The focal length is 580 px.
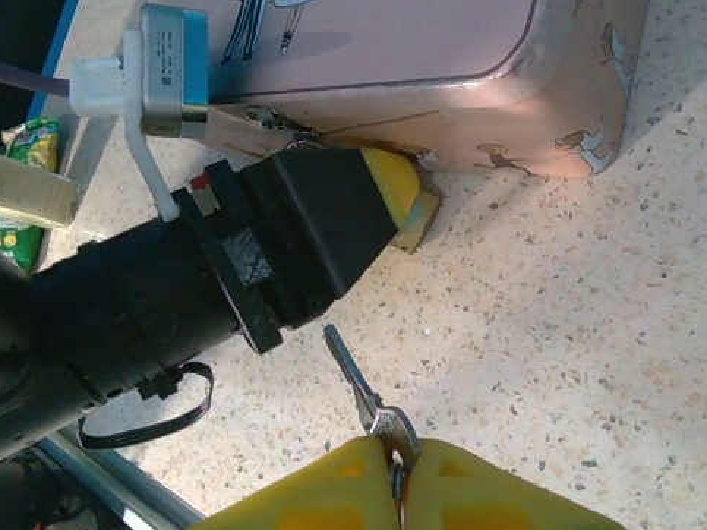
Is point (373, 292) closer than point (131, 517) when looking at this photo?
Yes

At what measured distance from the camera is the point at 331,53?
0.685ft

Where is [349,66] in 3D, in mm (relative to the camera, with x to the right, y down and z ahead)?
(-1, -69, 200)

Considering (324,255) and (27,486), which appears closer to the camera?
(324,255)

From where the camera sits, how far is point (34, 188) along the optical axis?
49.2cm

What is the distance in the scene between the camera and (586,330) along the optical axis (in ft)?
0.689

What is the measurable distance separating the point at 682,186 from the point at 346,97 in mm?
126

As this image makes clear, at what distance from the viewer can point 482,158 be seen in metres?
0.231

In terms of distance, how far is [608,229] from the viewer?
21.3 cm

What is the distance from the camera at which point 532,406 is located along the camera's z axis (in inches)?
8.54

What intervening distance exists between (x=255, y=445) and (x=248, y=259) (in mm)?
143

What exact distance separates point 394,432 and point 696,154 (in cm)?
17.4

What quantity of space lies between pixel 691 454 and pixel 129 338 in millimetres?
193

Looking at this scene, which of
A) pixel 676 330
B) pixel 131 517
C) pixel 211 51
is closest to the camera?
pixel 676 330

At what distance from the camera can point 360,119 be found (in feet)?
0.708

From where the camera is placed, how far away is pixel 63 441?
0.433 meters

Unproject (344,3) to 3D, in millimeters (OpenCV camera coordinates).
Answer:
(-3, -96, 211)

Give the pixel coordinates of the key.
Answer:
[359, 382]
